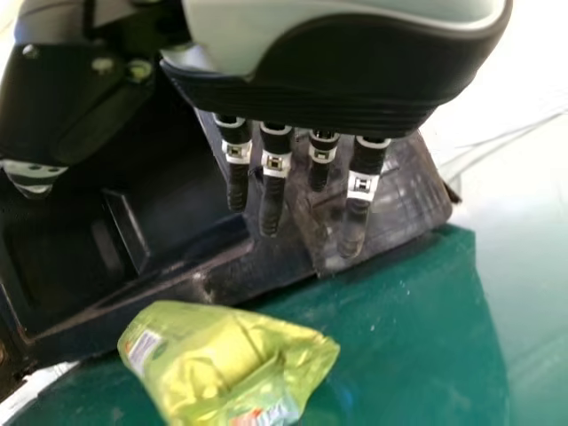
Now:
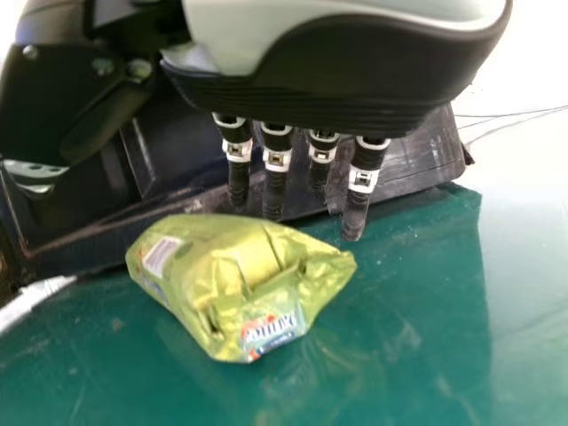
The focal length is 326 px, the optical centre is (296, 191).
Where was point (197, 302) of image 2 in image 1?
[174, 408]
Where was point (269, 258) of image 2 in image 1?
[247, 351]
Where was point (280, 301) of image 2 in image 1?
[266, 392]
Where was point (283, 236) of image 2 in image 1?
[258, 326]
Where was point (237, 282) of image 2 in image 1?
[214, 382]
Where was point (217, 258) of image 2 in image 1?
[191, 360]
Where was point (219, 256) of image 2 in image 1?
[192, 357]
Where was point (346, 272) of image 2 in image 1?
[330, 356]
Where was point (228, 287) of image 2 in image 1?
[206, 389]
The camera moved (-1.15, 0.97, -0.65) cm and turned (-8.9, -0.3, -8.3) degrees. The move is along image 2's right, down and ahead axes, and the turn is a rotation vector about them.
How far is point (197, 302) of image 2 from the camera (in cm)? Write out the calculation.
In image 1: (174, 408)
Lens distortion: too large to triangulate
Depth ≈ 8.2 cm
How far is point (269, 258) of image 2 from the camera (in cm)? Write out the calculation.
In image 1: (247, 351)
Lens distortion: too large to triangulate
Depth ≈ 10.4 cm
